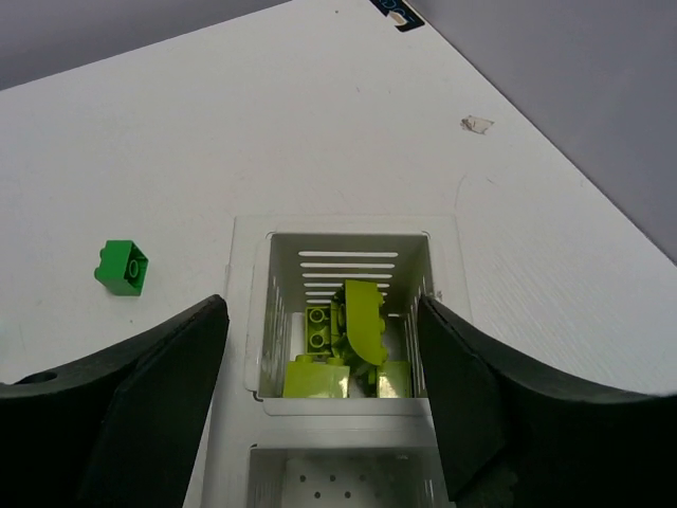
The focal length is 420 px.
The horizontal direction the green brick at pixel (x=122, y=267) must move in the image to reach the white container at pixel (x=255, y=318) is right.
the depth move for the white container at pixel (x=255, y=318) to reach the green brick at pixel (x=122, y=267), relative to the camera, is farther
